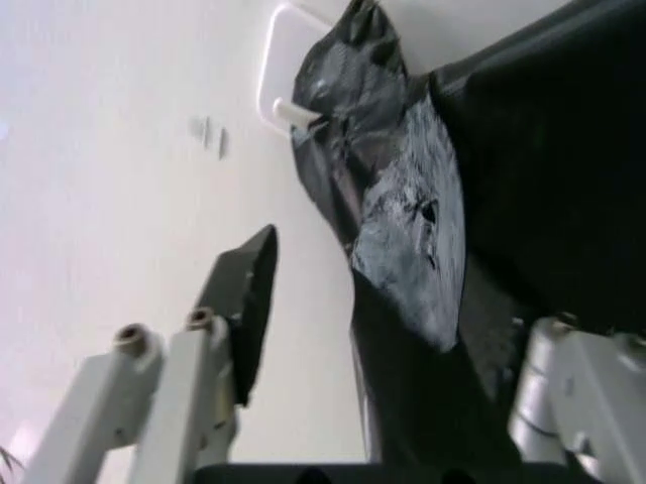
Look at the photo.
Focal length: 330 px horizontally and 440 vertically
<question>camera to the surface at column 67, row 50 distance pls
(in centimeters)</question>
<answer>23.4 cm</answer>
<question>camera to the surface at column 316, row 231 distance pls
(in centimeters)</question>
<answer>21.0 cm</answer>
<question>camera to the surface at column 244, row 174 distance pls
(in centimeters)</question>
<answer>21.5 cm</answer>
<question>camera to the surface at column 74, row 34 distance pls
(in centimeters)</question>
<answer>22.6 cm</answer>
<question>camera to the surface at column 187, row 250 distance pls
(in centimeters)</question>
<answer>26.3 cm</answer>
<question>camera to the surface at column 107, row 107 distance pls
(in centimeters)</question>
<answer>23.9 cm</answer>
